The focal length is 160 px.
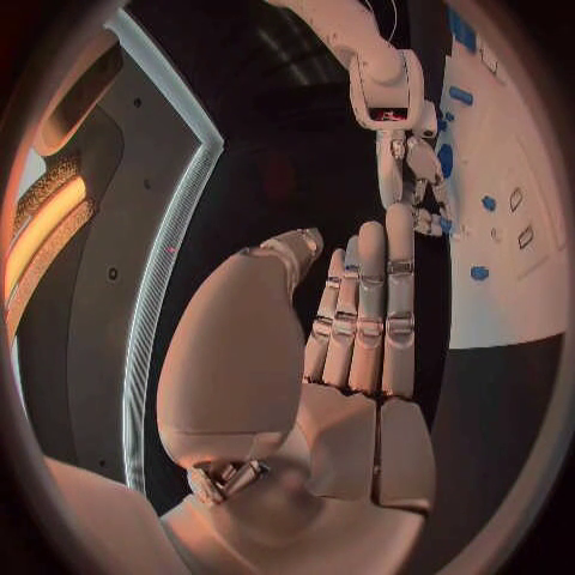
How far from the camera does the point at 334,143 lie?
94.8cm

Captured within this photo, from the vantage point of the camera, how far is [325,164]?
927mm

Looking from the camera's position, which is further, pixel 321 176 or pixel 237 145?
pixel 237 145

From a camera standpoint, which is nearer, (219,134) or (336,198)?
(336,198)

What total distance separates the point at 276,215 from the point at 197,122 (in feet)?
4.553

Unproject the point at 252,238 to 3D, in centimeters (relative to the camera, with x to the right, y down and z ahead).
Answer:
(-23.4, -23.9, 96.2)

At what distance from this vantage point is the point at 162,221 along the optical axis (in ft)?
3.473

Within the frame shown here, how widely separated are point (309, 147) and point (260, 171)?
39.2 centimetres

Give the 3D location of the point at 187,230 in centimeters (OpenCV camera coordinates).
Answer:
(-90.5, -40.4, 123.5)

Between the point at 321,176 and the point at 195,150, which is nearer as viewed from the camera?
the point at 321,176

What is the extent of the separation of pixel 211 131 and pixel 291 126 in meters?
0.951

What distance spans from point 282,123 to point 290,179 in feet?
2.209

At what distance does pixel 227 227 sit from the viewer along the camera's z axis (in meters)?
1.069

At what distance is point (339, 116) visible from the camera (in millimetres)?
1004

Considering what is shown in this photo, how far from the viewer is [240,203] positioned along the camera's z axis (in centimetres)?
109.1

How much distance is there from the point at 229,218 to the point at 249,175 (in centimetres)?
33.7

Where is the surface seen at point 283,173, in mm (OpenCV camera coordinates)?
(-52, -637, 1029)

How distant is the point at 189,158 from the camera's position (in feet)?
4.055

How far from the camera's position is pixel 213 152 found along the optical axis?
1.430 meters

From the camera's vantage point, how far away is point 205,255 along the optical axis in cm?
106.1

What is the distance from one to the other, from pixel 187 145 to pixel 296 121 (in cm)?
106.1
